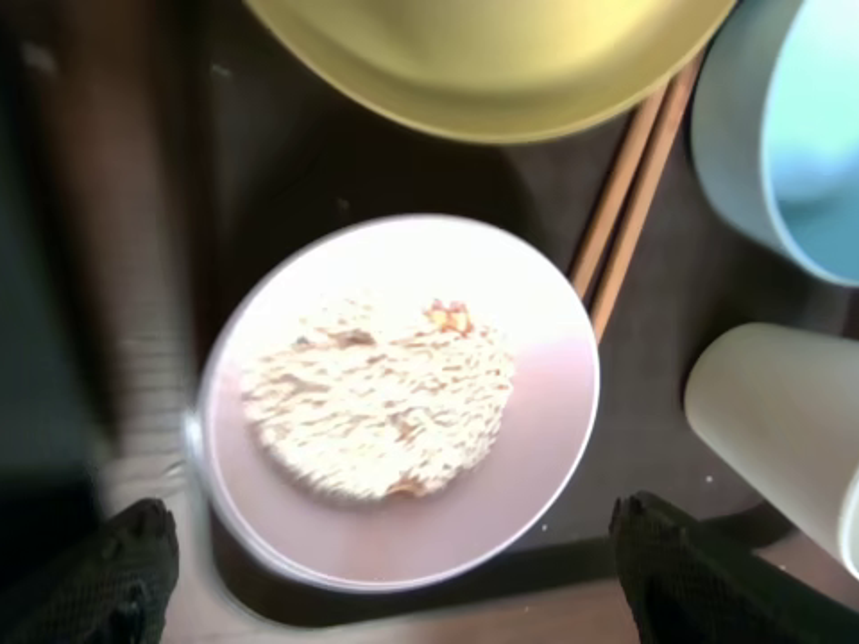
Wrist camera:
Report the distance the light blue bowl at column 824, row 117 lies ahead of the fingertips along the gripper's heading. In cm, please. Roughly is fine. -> 17 cm.
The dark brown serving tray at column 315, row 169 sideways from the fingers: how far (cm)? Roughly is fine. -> Left 2 cm.
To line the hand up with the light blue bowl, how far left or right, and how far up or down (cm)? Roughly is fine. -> Right 17 cm / up 5 cm.
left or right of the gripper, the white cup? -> Right.
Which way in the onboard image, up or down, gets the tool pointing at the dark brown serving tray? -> Up.
